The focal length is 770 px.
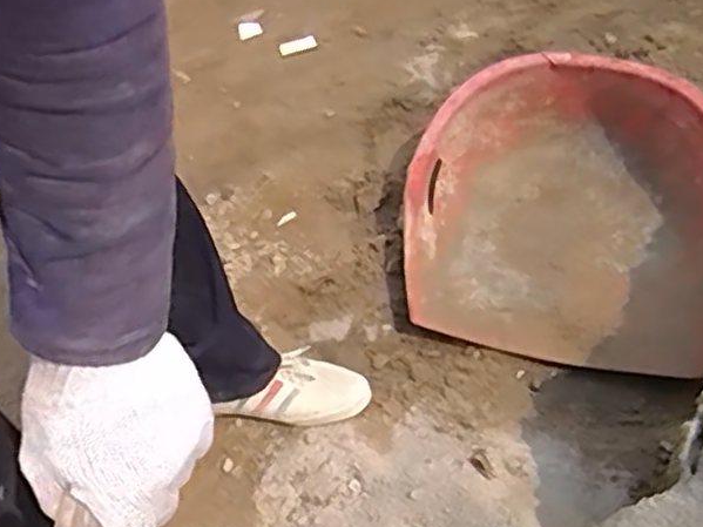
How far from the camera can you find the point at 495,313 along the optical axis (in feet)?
3.26

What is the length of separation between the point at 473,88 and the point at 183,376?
73.6cm

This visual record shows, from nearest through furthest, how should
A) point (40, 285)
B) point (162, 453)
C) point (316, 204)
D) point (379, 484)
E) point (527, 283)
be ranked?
point (40, 285) < point (162, 453) < point (379, 484) < point (527, 283) < point (316, 204)

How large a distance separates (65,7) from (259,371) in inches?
24.38

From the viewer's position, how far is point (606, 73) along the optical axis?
1.04m

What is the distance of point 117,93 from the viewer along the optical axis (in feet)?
1.01

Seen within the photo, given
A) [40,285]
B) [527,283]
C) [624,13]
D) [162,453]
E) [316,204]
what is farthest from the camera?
[624,13]

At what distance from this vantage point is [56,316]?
369 millimetres

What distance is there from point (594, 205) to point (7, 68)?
0.91 meters

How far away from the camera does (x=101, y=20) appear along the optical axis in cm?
29.0

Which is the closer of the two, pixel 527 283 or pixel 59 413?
pixel 59 413

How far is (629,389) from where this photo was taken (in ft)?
3.00

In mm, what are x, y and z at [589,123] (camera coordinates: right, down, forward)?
(347, -203, 1098)

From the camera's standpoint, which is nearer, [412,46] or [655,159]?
[655,159]

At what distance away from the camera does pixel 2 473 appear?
0.73 m

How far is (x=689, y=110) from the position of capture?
3.245 feet

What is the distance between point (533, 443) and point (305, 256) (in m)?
0.41

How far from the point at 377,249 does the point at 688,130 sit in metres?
0.45

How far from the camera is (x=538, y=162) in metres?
1.10

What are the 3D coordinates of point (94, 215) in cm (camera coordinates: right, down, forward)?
(-11.0, -2.1, 33.8)

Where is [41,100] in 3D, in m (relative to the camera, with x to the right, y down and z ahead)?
(-0.120, -0.063, 0.306)

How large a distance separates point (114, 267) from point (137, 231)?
0.02 metres

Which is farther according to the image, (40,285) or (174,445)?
(174,445)
